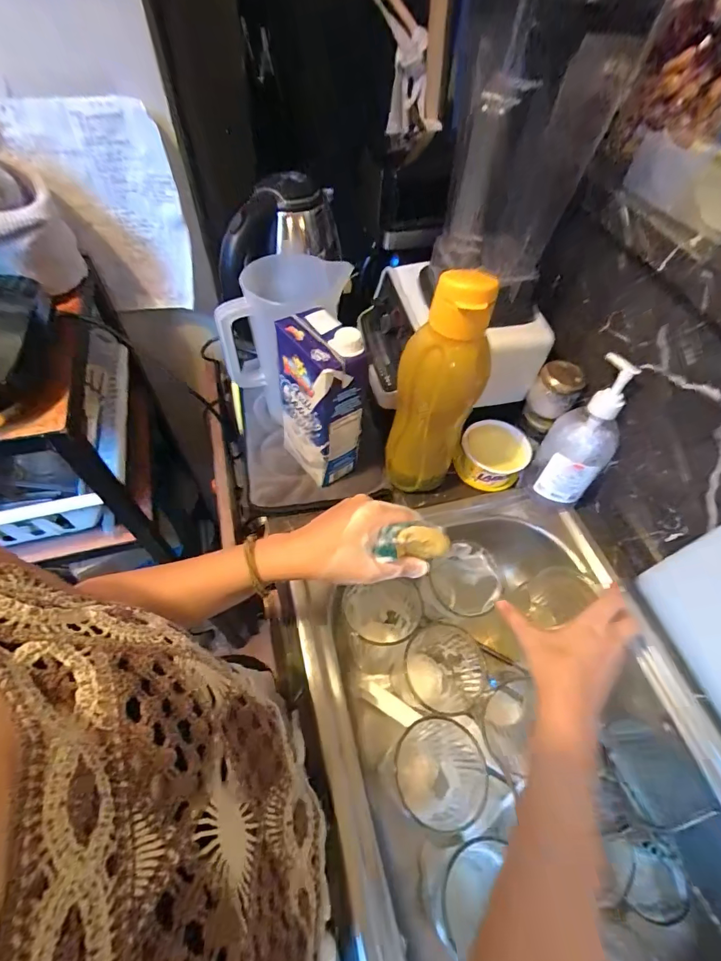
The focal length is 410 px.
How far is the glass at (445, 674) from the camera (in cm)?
50.0
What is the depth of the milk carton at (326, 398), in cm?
48.0
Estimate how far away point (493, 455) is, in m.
0.544
